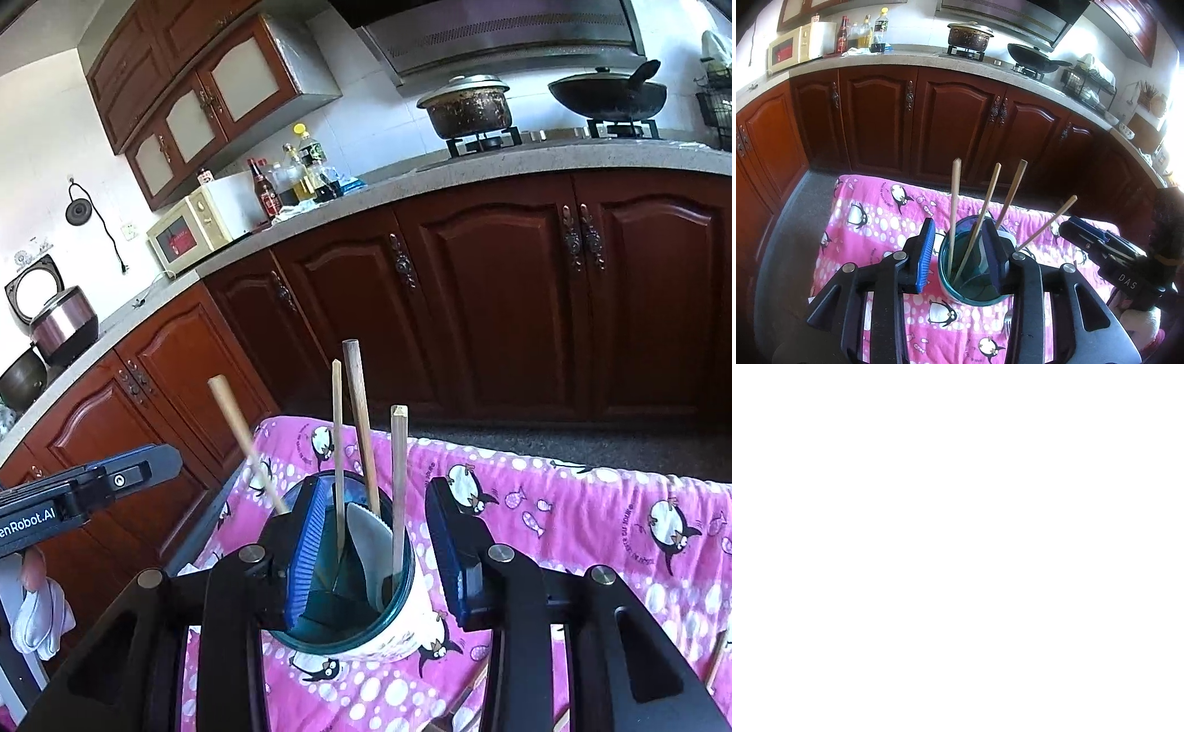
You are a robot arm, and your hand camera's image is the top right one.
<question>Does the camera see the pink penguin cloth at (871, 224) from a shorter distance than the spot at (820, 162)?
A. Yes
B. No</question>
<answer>A</answer>
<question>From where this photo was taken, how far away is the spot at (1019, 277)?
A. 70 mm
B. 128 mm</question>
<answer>A</answer>
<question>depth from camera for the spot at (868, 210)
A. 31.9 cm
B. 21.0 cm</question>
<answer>A</answer>
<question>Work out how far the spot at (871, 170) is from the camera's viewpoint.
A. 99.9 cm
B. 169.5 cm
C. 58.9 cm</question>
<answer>A</answer>
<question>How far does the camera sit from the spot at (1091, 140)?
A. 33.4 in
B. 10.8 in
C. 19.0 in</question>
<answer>A</answer>
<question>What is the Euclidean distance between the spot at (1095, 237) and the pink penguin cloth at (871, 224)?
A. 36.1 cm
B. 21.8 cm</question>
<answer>A</answer>
